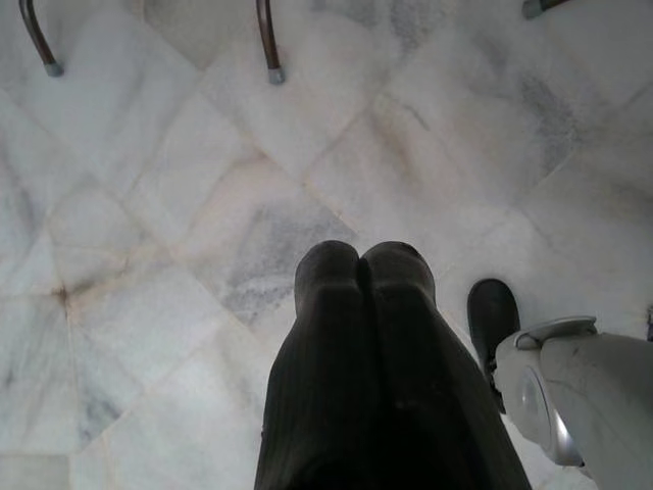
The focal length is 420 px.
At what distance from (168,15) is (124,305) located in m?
0.52

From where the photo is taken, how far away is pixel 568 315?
0.59m

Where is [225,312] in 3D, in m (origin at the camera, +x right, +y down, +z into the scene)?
(-0.174, 0.114, 0.696)

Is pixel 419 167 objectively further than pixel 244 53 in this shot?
No

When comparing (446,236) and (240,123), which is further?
(240,123)

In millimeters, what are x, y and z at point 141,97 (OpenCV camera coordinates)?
(-337, -265, 736)

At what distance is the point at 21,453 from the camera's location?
80.2 cm

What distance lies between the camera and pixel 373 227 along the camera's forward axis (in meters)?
0.64

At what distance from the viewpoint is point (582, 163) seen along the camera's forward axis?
1.918 feet

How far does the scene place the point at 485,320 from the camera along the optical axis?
57.4 centimetres

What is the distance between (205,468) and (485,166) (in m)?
0.68

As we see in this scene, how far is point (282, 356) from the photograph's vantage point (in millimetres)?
76

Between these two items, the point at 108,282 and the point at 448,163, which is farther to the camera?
the point at 108,282

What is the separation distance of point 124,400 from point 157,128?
49.3cm

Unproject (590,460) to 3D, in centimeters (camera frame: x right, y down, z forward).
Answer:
(14.3, 11.8, 22.4)

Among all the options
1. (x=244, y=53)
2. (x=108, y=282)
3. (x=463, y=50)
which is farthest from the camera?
(x=108, y=282)

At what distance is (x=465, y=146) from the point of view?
616 millimetres

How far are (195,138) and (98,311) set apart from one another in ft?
1.20

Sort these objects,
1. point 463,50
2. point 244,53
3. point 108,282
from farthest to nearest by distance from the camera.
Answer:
point 108,282 → point 244,53 → point 463,50

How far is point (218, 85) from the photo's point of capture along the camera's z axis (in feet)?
2.29

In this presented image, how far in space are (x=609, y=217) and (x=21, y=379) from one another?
1.06 meters

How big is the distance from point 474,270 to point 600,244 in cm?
17.5

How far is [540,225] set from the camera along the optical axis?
596 millimetres
